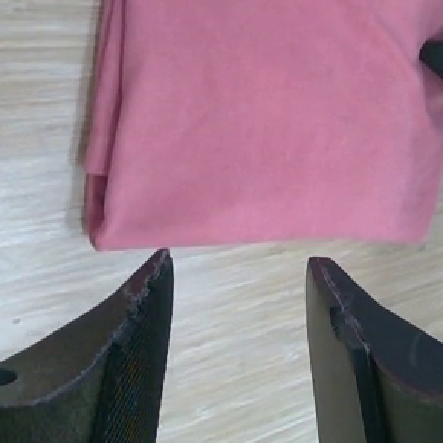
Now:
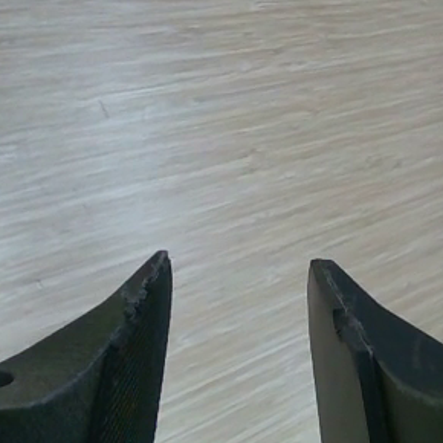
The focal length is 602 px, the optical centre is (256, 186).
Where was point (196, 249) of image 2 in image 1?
[220, 325]
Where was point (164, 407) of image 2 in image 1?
out of view
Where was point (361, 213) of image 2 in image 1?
[382, 294]
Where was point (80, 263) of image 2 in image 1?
hidden
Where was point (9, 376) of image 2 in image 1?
on the gripper
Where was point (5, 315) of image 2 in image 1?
hidden
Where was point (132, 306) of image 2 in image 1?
on the gripper
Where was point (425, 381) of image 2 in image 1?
on the gripper
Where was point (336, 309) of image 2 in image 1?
on the gripper
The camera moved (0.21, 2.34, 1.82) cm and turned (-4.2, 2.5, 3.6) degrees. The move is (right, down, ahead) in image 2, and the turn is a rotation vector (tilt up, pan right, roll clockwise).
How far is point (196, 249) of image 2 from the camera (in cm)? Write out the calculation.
Match in image 1: (220, 325)
Lens distortion: small
Without the rotation = (220, 325) rotated by (4.2, -2.5, -3.6) degrees = (202, 282)
Parallax in y = 282 − 249 = 33 px
Pixels from centre = 282 − 186 = 96 px
Depth = (focal length × move down − pixels from centre × move ahead) / parallax = (602 × 2.34 − 96 × 1.82) / 33 = (1408.68 − 174.72) / 33 = 1233.96 / 33 = 37.4 cm
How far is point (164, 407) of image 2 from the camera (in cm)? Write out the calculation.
Match in image 1: out of view, so can't triangulate
Depth by eye ≈ 39.4 cm
